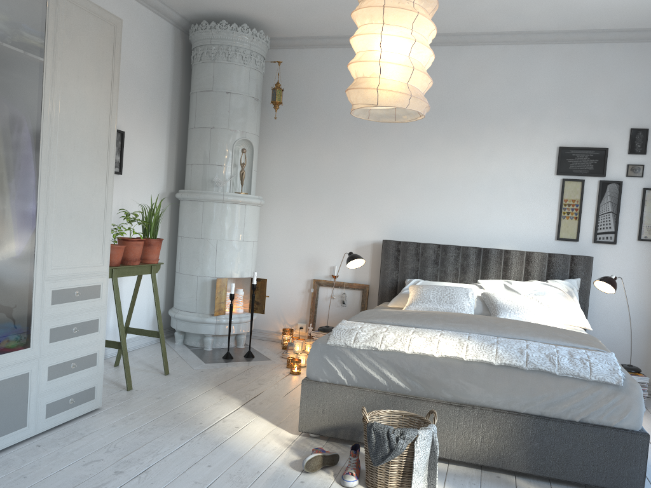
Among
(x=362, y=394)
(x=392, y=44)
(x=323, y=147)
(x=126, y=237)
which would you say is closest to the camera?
(x=392, y=44)

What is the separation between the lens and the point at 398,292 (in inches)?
191

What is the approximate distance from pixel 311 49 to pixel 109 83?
2576 mm

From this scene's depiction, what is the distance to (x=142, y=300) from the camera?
4.76 m

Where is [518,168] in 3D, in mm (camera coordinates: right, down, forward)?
(1610, -720, 4703)

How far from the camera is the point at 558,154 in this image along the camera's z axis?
461 centimetres

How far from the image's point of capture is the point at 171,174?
5.03 m

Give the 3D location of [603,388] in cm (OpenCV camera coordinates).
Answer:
(127, 61, 257)

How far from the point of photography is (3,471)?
238cm

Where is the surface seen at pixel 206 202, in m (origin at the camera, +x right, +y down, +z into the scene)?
(-0.99, -0.43, 4.69)

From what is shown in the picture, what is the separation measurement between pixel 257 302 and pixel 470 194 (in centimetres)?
207

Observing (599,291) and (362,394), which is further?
(599,291)

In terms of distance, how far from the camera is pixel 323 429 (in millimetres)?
2945

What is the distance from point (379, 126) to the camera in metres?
5.03

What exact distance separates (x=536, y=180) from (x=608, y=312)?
1.22 metres

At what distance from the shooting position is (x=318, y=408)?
2952 millimetres

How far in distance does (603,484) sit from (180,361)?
9.87ft

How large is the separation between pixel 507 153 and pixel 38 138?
3602mm

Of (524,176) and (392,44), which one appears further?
(524,176)

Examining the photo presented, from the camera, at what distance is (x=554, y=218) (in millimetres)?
4635

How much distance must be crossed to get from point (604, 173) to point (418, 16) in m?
3.10

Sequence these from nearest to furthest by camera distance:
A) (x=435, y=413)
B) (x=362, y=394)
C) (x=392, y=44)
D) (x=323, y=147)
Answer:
(x=392, y=44), (x=435, y=413), (x=362, y=394), (x=323, y=147)

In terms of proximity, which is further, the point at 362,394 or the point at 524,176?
the point at 524,176
